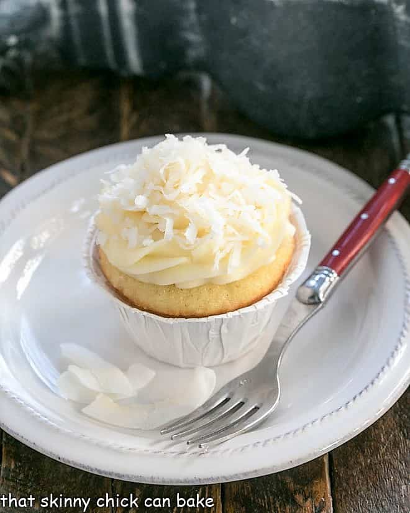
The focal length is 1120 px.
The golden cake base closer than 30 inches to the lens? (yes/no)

yes

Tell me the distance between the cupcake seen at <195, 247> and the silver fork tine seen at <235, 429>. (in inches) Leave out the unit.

2.3

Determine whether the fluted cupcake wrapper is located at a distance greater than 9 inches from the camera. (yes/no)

yes

